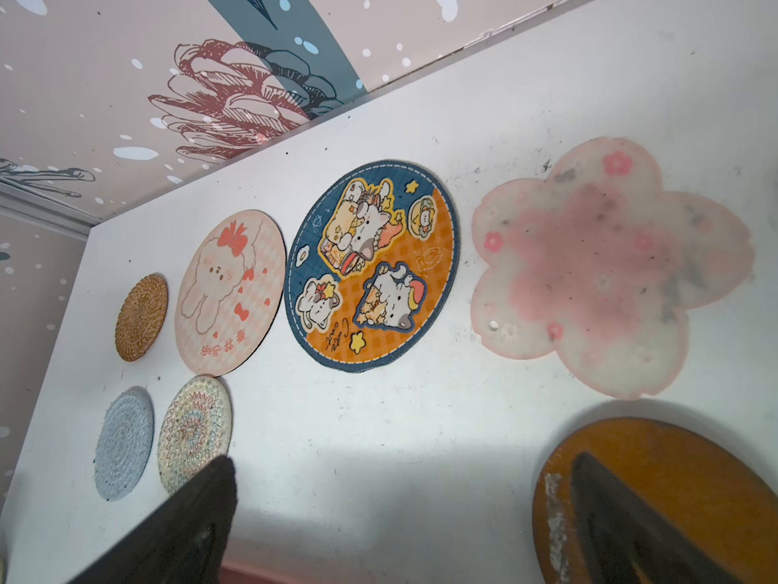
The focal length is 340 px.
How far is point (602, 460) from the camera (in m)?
0.178
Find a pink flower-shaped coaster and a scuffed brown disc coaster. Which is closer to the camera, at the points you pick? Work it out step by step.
Pink flower-shaped coaster: pixel (607, 253), depth ≈ 21.2 cm
Scuffed brown disc coaster: pixel (654, 472), depth ≈ 16.8 cm
Compare the depths: 16.8 < 21.2
Closer to the camera: scuffed brown disc coaster
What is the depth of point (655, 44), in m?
0.235
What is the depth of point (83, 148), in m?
0.493
